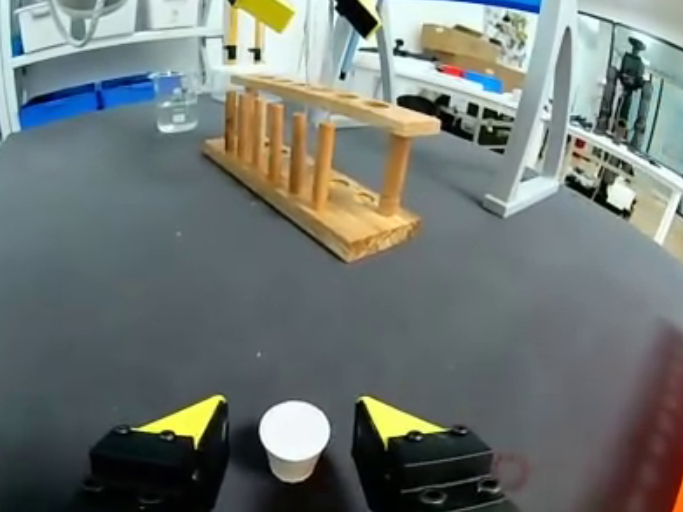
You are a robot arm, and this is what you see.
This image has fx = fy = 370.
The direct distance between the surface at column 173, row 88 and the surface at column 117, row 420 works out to four hundred twenty-nine millimetres.
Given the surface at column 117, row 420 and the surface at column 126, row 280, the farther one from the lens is the surface at column 126, row 280.
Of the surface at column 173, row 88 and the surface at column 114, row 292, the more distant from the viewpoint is the surface at column 173, row 88.
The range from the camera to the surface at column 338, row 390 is one hundred forty-six millimetres.
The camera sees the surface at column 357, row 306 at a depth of one hundred ninety-two millimetres.
